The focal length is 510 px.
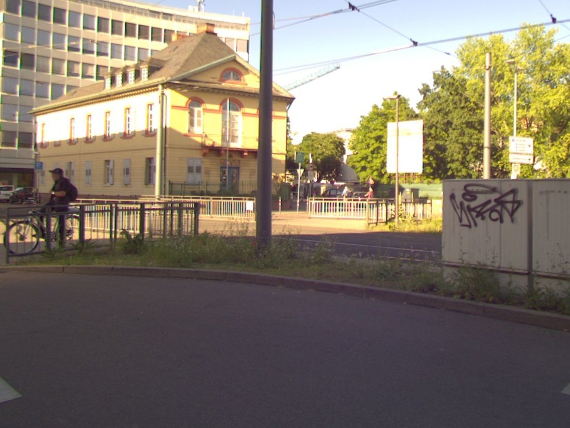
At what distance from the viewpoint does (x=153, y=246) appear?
991 centimetres

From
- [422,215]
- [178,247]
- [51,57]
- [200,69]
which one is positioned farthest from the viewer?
[51,57]

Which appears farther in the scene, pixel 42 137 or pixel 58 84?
pixel 58 84

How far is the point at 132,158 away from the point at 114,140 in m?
3.38

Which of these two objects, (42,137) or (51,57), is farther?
(51,57)

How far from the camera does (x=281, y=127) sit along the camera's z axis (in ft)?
140

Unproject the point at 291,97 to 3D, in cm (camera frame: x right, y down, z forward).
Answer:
(58, -932, 4233)

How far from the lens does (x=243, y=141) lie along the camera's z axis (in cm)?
4119

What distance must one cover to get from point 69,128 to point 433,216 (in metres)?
41.8

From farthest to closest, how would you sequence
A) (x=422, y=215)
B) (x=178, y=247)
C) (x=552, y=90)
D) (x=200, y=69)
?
(x=552, y=90)
(x=200, y=69)
(x=422, y=215)
(x=178, y=247)

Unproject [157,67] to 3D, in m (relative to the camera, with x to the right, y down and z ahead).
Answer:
(-10.33, -11.73, 43.26)

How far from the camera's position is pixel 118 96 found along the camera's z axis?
145ft

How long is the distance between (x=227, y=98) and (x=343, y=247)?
3174 cm

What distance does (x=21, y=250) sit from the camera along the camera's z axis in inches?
395

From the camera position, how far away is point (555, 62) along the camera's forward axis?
2145 inches

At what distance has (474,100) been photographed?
62526mm

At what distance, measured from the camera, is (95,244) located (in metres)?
10.6

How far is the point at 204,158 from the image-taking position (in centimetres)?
3995

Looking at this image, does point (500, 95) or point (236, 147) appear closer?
point (236, 147)

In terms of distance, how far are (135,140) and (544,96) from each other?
137 ft

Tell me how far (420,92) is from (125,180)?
136ft

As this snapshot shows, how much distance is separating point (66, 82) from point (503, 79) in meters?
55.9

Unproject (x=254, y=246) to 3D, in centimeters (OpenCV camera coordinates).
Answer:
(-56, 60, 1019)
